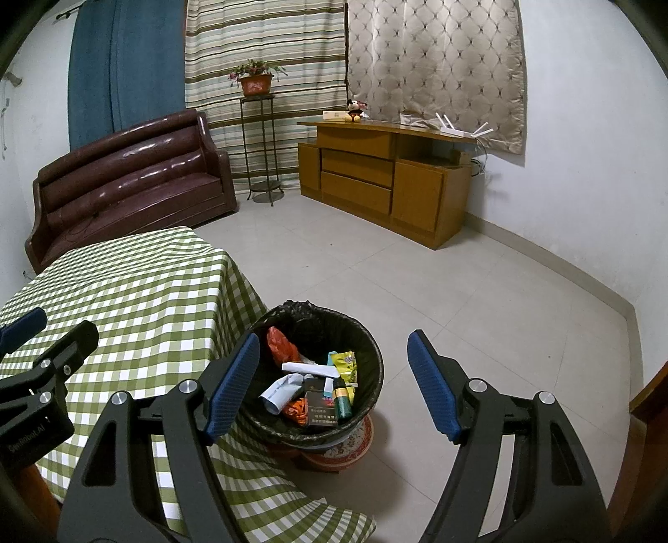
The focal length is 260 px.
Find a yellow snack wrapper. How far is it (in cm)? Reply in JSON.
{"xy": [344, 362], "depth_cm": 38.5}
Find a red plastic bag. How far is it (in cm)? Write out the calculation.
Pixel: (284, 351)
Endpoints: (274, 326), (288, 361)
Apparent size = √((288 − 274)² + (361 − 326)²) = 38 px
True size ≈ 6.1 cm
Depth = focal length × true size ÷ apparent size = 260 × 6.1 ÷ 38 = 41.7 cm
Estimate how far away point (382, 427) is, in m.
0.68
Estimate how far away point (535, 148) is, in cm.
109.0
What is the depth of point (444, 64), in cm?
120.7
